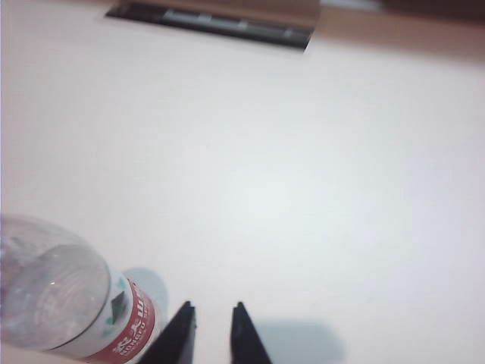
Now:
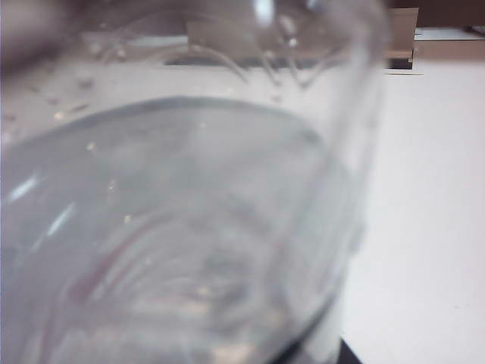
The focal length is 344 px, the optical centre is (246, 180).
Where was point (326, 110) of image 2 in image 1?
[229, 95]
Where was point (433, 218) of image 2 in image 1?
[256, 203]
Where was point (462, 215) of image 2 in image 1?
[271, 202]
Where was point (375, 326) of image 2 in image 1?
[204, 267]
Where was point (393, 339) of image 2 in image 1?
[209, 273]
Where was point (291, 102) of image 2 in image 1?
[205, 84]
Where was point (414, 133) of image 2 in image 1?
[277, 128]
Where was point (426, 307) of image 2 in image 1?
[229, 258]
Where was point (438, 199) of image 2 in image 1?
[265, 189]
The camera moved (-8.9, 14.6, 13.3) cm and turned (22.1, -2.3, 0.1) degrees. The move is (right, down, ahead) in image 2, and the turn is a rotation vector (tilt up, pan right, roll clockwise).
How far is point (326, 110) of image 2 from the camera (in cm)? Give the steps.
Match in image 1: (229, 95)
Lens distortion: small
With the camera's turn undone = (229, 95) rotated by (-22.1, 2.3, -0.1) degrees = (243, 230)
Disparity in y = 230 - 110 = 120 px
Pixels from centre = 230 - 180 = 50 px
Depth = (focal length * move down - pixels from centre * move ahead) / disparity = (344 * 14.6 - 50 * 13.3) / 120 = (5022.4 - 665) / 120 = 4357.4 / 120 = 36.3 cm
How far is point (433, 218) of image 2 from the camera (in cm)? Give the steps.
Match in image 1: (256, 203)
Lens distortion: small
With the camera's turn undone = (256, 203) rotated by (-22.1, 2.3, -0.1) degrees = (272, 347)
Disparity in x = 272 - 433 = -161 px
Pixels from centre = 272 - 246 = 26 px
Depth = (focal length * move right - pixels from centre * move ahead) / disparity = (344 * (-8.9) - 26 * 13.3) / (-161) = (-3061.6 - 345.8) / (-161) = -3407.4 / (-161) = 21.2 cm
